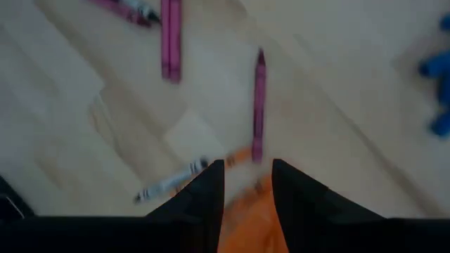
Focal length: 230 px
(1) Ignoring left-right and up-down, how far ahead of the fingers along the tool axis is the purple crayon located at (x=131, y=18) in m? Round it. Reply in plain English.
Solution: To be level with the purple crayon located at (x=131, y=18), the gripper must still advance 0.13 meters.
(2) Ignoring left-right and up-down, how far ahead of the fingers along the tool axis is the magenta crayon located at (x=260, y=72) in m? Round it. Reply in plain English.
Solution: To be level with the magenta crayon located at (x=260, y=72), the gripper must still advance 0.10 meters.
(3) Relative to the hand, does the magenta crayon located at (x=260, y=72) fall on the left or right? Reply in plain English.
Solution: Horizontally, the magenta crayon located at (x=260, y=72) is offset from the gripper to the right.
(4) How should I move, left or right, to get my gripper in line with the purple crayon located at (x=131, y=18)? Reply in plain English.
Solution: The purple crayon located at (x=131, y=18) is positioned to the gripper's left.
